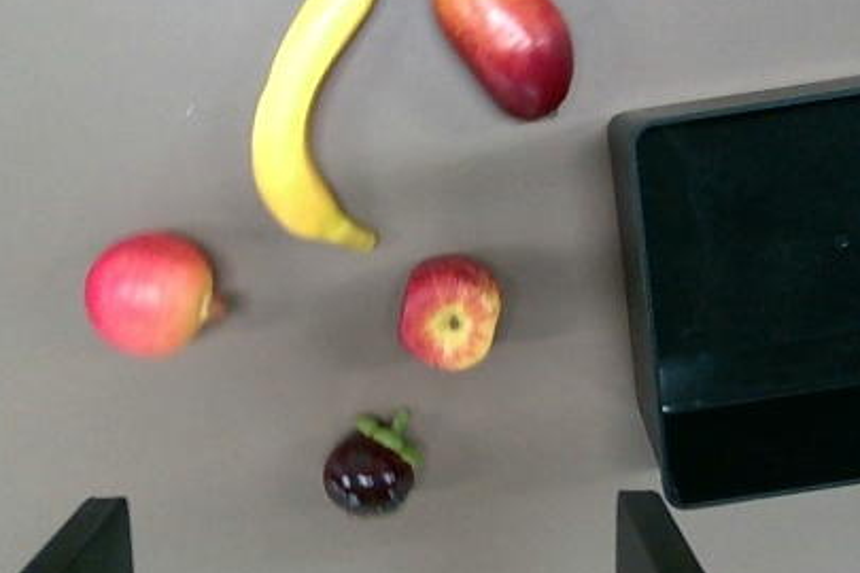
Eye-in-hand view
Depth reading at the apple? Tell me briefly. About 50.4 cm from the camera.
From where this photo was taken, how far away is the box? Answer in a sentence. It's about 52.8 cm away.
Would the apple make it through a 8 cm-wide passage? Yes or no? Yes
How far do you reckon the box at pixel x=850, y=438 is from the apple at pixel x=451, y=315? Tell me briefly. Roughly 27.3 cm in a straight line.
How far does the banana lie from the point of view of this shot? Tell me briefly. Depth: 50.2 cm.
